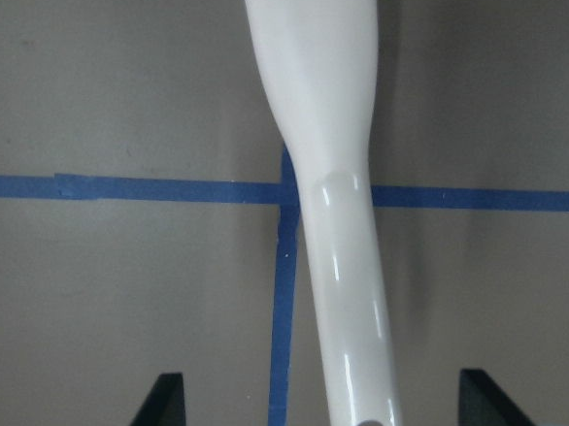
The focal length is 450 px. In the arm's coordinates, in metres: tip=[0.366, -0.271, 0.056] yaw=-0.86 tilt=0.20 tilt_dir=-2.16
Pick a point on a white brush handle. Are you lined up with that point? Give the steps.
White brush handle: pixel (315, 33)
Going straight down, the gripper lands at: (319, 383)
Error right in the picture ~ -0.003 m
Error up in the picture ~ 0.116 m
Picture right, in the arm's axes = (cos(yaw), sin(yaw)) = (cos(-0.86), sin(-0.86)) = (0.652, -0.758)
Picture up, in the arm's axes = (-sin(yaw), cos(yaw)) = (0.758, 0.652)
Move = error right * picture right + error up * picture up = -0.003 * (0.652, -0.758) + 0.116 * (0.758, 0.652) = (0.086, 0.078) m
Goal = tip + move = (0.366, -0.271) + (0.086, 0.078) = (0.452, -0.193) m
Distance to move = sqrt(0.086**2 + 0.078**2) = 0.116 m
Lined up (within 0.02 m)? 0.116 >= 0.02, so no
